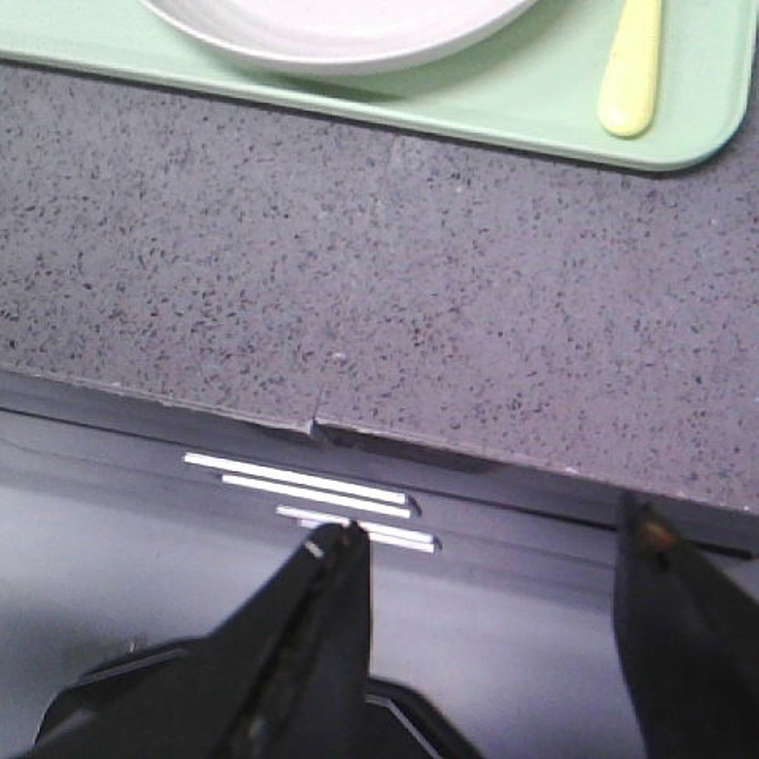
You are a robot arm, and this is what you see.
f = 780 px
1. What is the two-direction offset between the gripper axis and the plate near [331, 38] in centimeters? Number only. Count right and up as positive.
(-6.6, 8.2)
2. How far should you strafe to line up with the tray near [517, 90] in centimeters? Number only. Positive means right.
1.4
3. Quick check: fingertips to the plate near [331, 38], along the approach axis, how far in centimeters? Number only.
26.7
4. How far does the hand need to go straight ahead to be even with the tray near [517, 90] in centimeters? Number only.
25.0
5. To aim the TCP right at the tray near [517, 90], is that up or down in the image?
up
